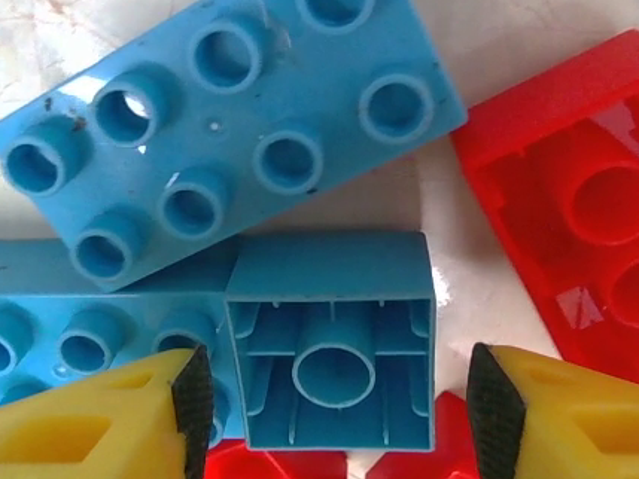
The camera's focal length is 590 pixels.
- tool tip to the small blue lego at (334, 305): 1.1 centimetres
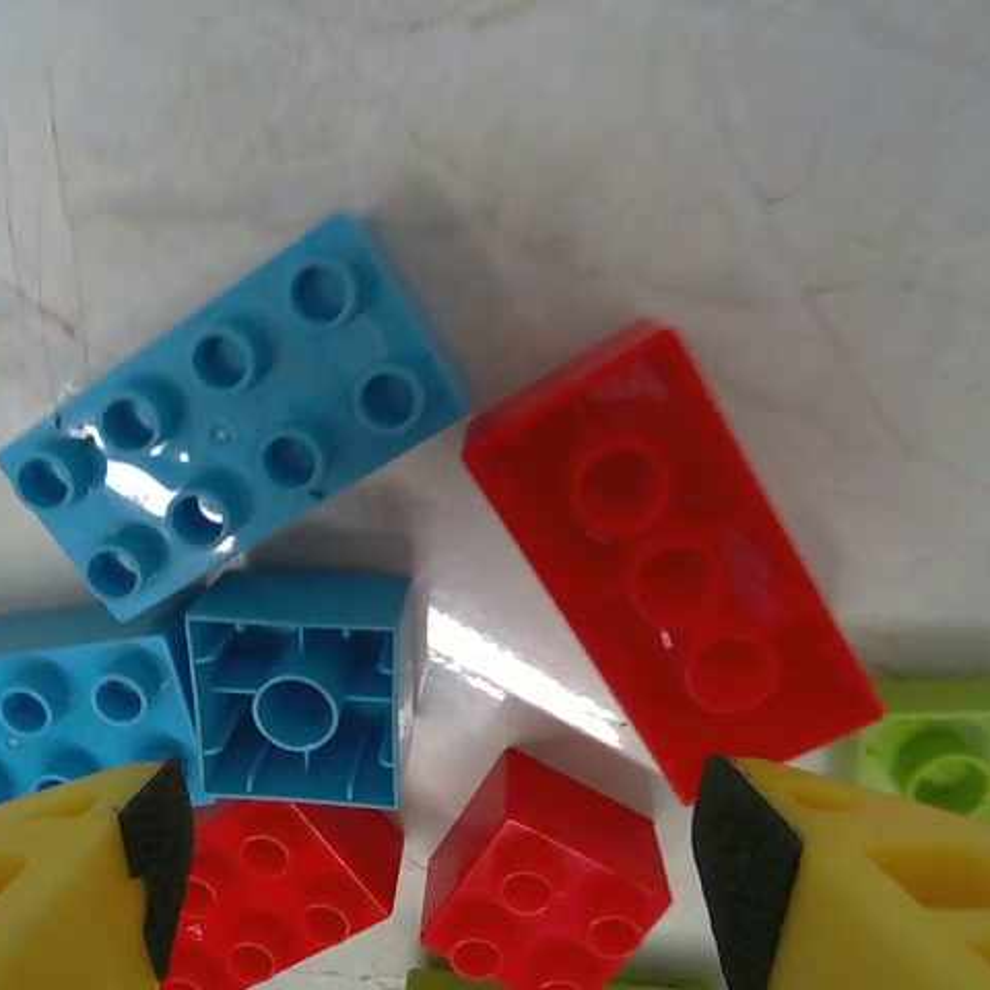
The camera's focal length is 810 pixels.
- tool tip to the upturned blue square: 4.2 centimetres
